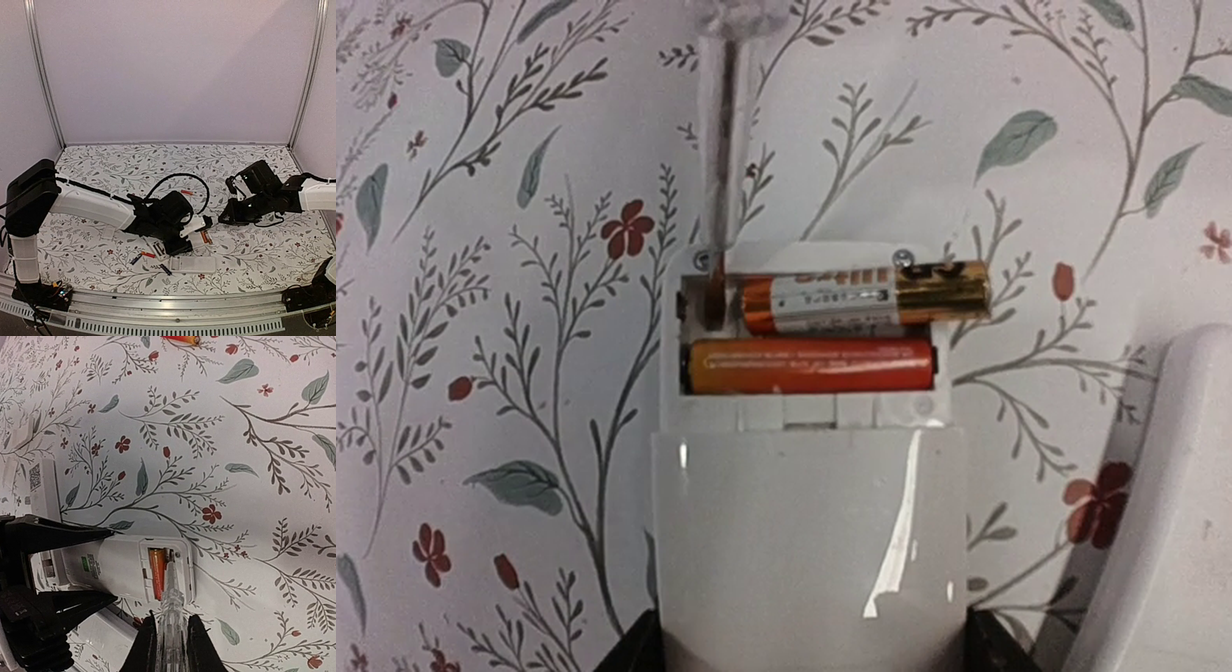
Q1. In the gripper's frame of reference, is the white remote control located at (812, 563) up or down from the jaws' axis, and how much?
A1. A correction of 0.8 inches up.

Q2. I want to know how far the white remote control located at (812, 563) is from the camera.
A2. I'd estimate 3.3 inches.

